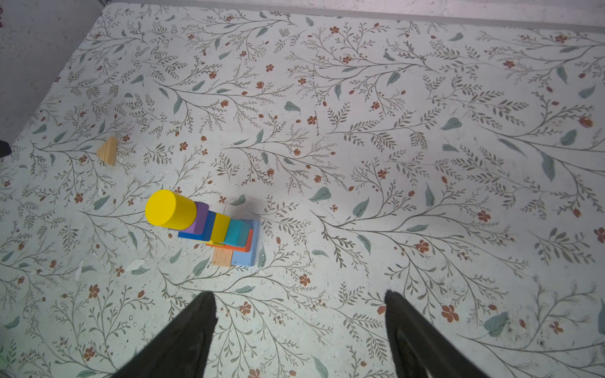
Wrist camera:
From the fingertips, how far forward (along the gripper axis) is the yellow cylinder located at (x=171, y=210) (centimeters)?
Looks like 8.9 centimeters.
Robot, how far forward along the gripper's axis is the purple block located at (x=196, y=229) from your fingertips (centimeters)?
The purple block located at (x=196, y=229) is 10.5 centimeters ahead.
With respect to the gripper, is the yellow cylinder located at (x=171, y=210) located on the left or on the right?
The answer is left.
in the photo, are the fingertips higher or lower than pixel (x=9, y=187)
The fingertips are lower in the photo.
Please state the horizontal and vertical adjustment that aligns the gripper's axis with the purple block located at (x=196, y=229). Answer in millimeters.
To center the purple block located at (x=196, y=229) on the tool axis, the gripper moves 99 millimeters to the left and 42 millimeters down.
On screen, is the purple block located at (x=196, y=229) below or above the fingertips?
The purple block located at (x=196, y=229) appears above the fingertips in the image.
